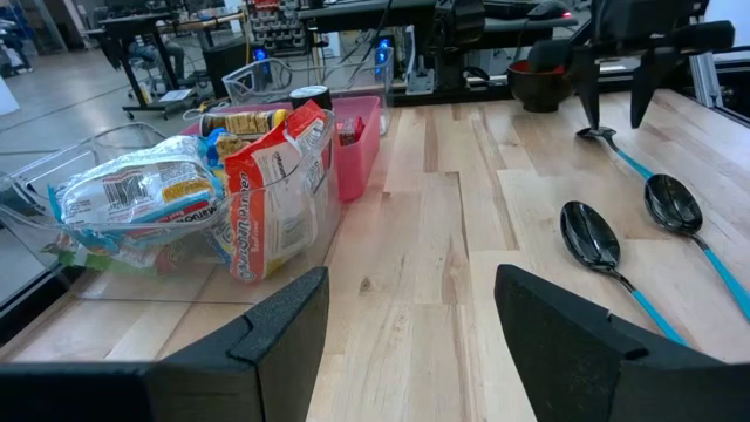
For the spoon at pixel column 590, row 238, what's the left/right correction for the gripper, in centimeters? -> Right 15.6 cm
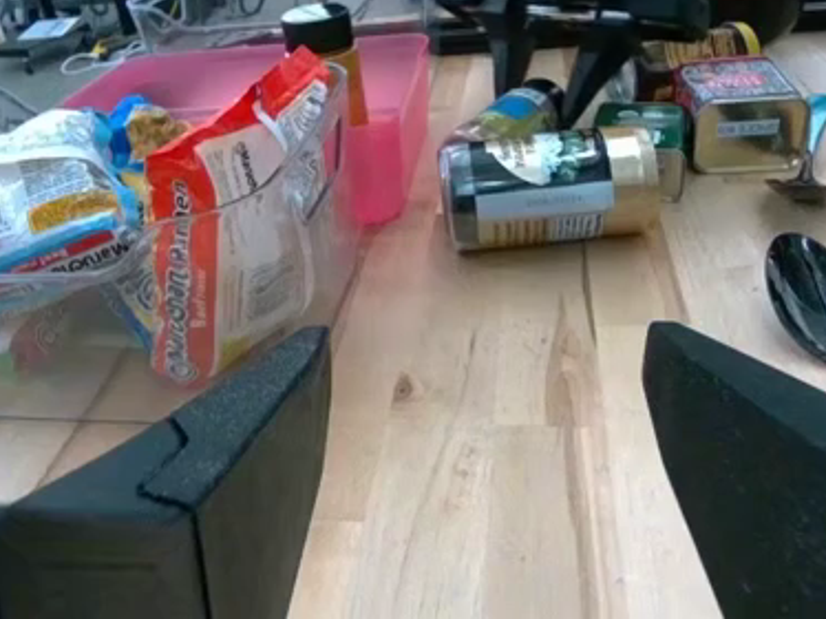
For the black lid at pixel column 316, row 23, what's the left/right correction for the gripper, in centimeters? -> Left 7.8 cm
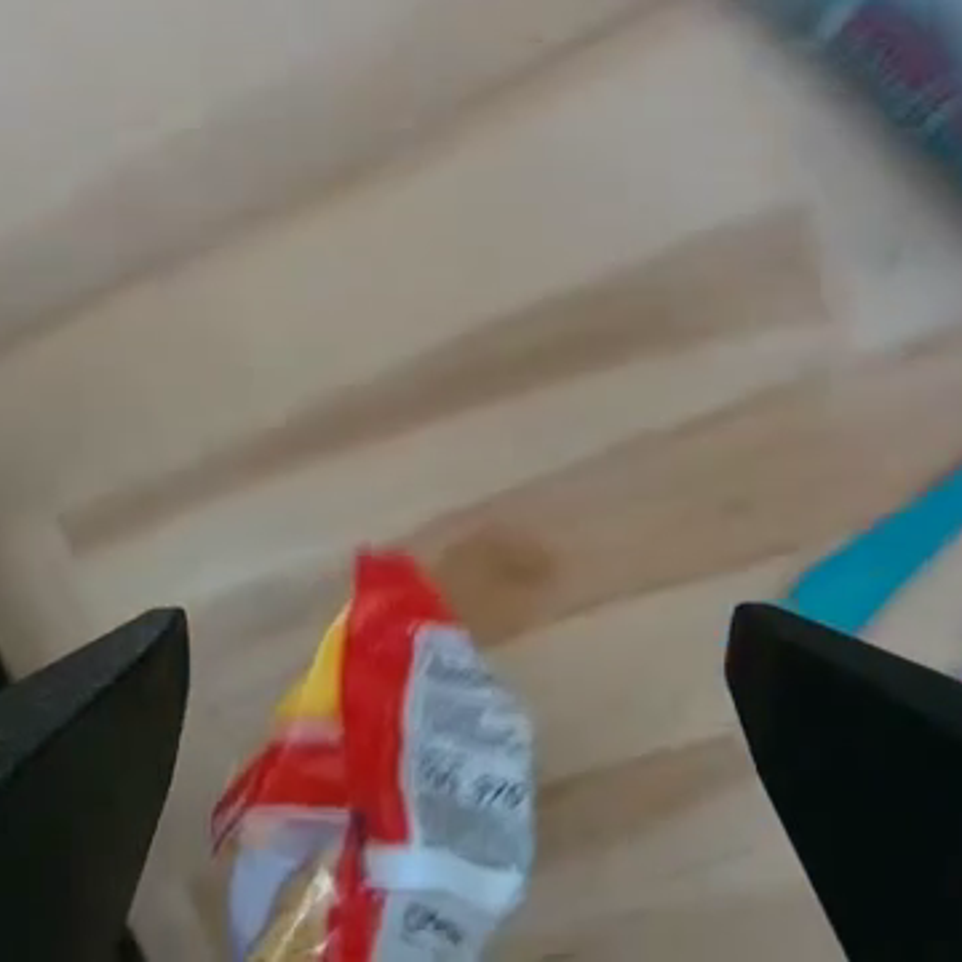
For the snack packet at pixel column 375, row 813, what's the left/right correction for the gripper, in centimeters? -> Left 1.1 cm
